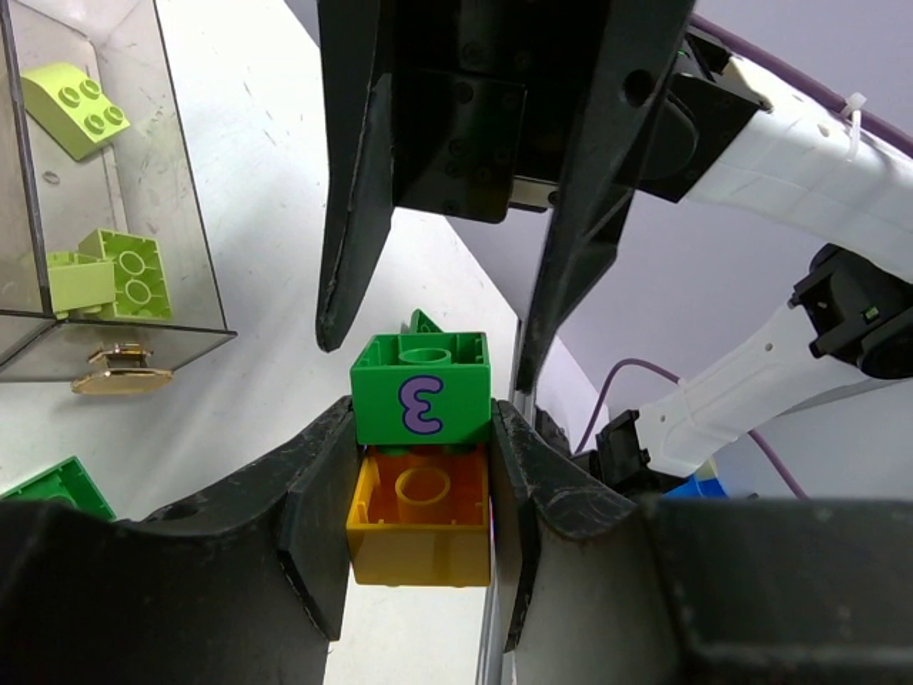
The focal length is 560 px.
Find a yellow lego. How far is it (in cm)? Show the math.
Pixel: (417, 527)
Edge pixels: (418, 445), (418, 584)
Span in the image = 584 - 445 = 139 px
Real span ≈ 3.1 cm
Depth = focal length * real span / span in the image = 560 * 3.1 / 139 = 12.5 cm
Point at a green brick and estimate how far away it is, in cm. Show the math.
Pixel: (420, 384)
Edge pixels: (353, 388), (490, 388)
Span in the image = 490 - 353 = 137 px
Real span ≈ 3.1 cm
Depth = focal length * real span / span in the image = 560 * 3.1 / 137 = 12.7 cm
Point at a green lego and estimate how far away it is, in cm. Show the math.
Pixel: (64, 100)
Edge pixels: (44, 129), (94, 82)
Span in the image = sqrt((94 - 44)^2 + (129 - 82)^2) = 69 px
Real span ≈ 3.8 cm
Depth = focal length * real span / span in the image = 560 * 3.8 / 69 = 30.8 cm
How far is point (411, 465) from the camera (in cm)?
13.4
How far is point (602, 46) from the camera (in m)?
0.133
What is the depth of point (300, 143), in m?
0.489
